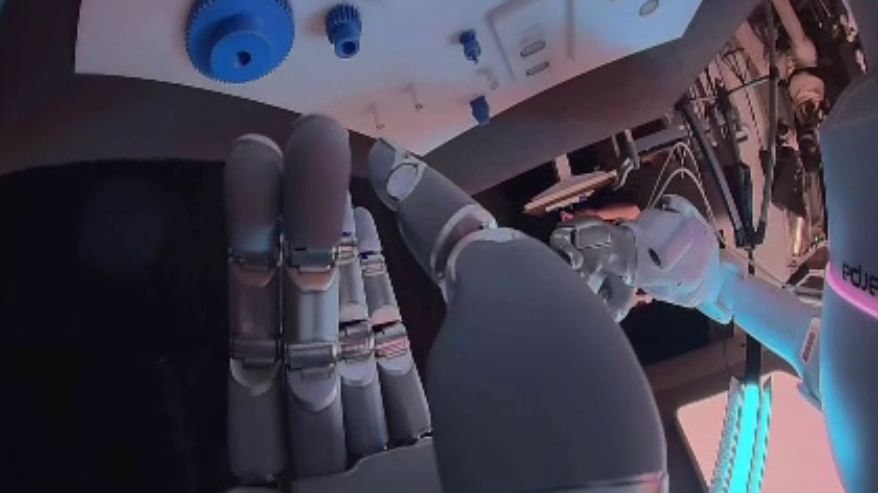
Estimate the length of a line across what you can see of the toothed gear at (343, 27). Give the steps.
Actual size ≈ 2.6 cm
Endpoints: (343, 5), (343, 57)
Apparent size = 57 − 5 = 52 px
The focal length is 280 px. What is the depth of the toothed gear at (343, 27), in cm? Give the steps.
Distance = focal length × actual size / apparent size = 280 × 2.6 / 52 = 14.0 cm
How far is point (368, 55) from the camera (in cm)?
17.9
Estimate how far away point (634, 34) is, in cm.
20.7
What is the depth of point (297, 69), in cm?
16.2
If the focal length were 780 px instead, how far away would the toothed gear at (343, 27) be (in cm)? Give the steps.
Distance = focal length × actual size / apparent size = 780 × 2.6 / 52 = 39.0 cm
